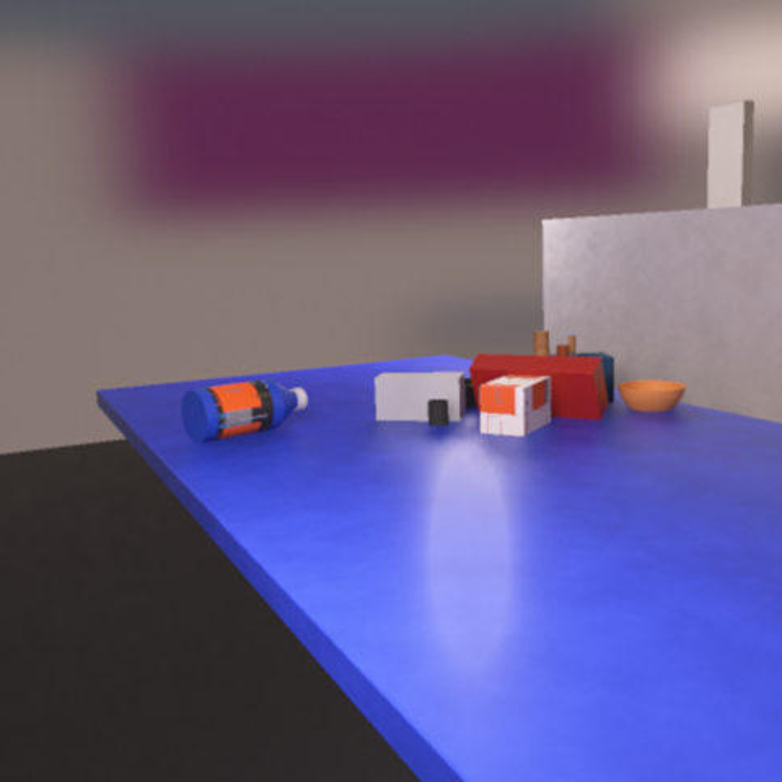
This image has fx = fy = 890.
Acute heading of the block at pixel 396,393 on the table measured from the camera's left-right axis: 14 deg
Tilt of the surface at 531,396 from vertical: 0 deg
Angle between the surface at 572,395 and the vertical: 25 deg
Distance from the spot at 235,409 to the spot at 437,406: 26.1cm
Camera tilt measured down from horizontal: 9 deg
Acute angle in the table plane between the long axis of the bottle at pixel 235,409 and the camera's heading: 50 deg
